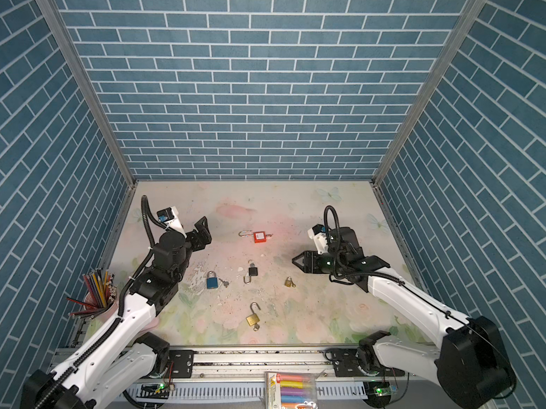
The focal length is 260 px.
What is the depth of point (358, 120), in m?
1.03
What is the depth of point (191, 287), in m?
0.90
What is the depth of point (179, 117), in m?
1.01
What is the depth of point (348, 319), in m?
0.84
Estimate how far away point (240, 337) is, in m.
0.80
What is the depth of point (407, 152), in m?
1.07
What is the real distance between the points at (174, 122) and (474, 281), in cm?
113.0
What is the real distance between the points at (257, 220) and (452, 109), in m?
0.77
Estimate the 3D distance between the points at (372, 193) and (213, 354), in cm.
95.5
